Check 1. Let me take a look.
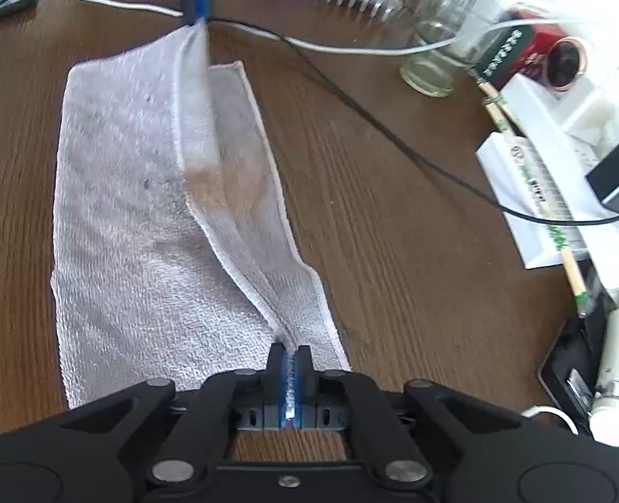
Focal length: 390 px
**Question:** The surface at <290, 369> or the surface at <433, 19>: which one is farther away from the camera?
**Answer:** surface at <433, 19>

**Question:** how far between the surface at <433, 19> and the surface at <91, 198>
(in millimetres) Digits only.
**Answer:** 335

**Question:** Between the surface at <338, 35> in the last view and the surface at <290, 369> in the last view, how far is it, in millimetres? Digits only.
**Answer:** 388

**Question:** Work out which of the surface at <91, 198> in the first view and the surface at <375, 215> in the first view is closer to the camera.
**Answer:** surface at <91, 198> in the first view

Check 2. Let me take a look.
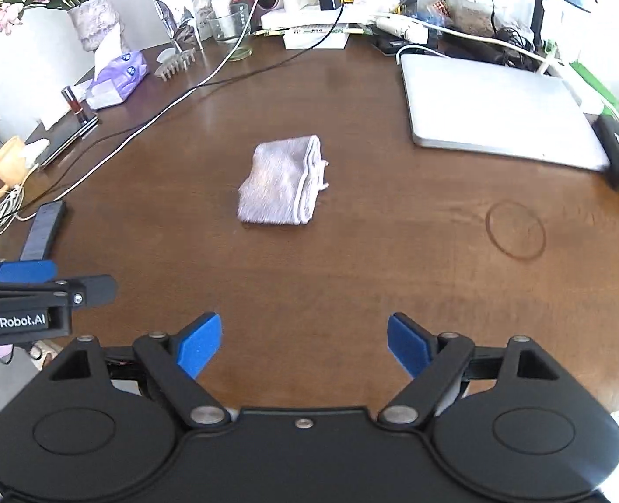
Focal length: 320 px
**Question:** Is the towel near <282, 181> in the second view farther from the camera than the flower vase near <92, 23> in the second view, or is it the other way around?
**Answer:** flower vase

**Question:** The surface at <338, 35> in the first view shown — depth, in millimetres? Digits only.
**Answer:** 385

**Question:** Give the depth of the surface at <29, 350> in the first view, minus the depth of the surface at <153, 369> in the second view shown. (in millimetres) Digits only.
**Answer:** 116

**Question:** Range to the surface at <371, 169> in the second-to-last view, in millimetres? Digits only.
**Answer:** 306

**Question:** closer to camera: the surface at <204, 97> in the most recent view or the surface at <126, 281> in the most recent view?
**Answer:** surface at <126, 281> in the most recent view

